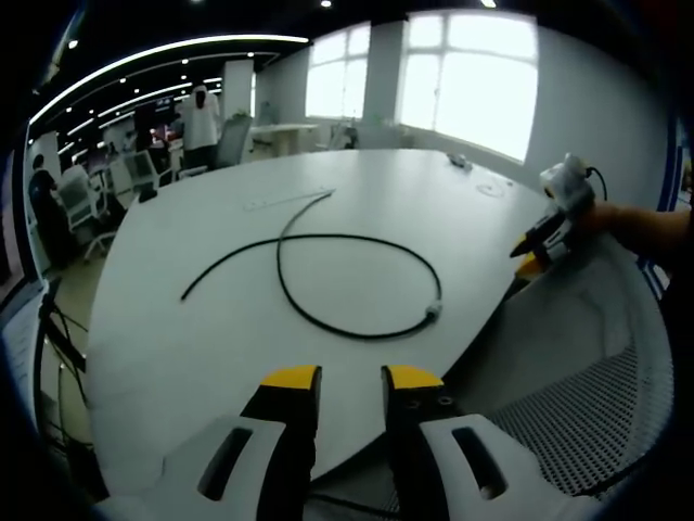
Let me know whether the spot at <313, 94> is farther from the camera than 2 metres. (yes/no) yes
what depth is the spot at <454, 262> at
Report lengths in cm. 44.2 centimetres.
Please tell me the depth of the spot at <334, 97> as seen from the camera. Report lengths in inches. Its depth is about 120.9 inches.
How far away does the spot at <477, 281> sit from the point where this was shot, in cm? The camera is 39.7 centimetres from the spot at <477, 281>.
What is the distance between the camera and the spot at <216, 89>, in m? About 3.406 metres.
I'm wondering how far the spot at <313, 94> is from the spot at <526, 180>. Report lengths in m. roughly 3.738 metres
